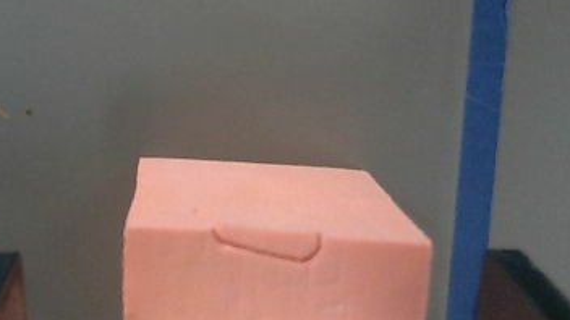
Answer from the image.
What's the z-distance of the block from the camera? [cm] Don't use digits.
Fourteen centimetres
